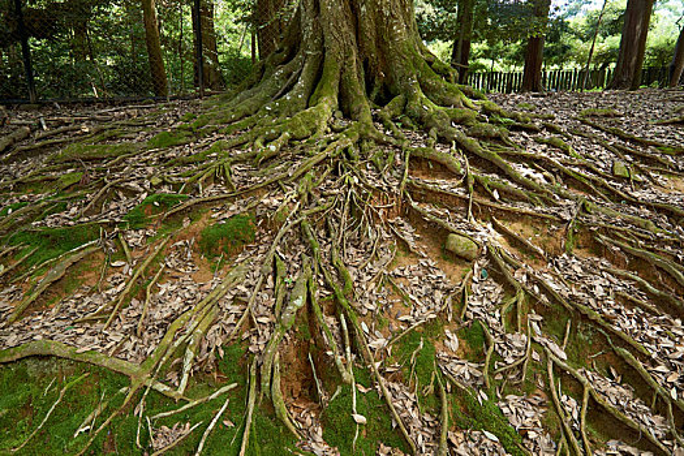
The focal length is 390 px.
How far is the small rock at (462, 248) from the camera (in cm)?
385.2
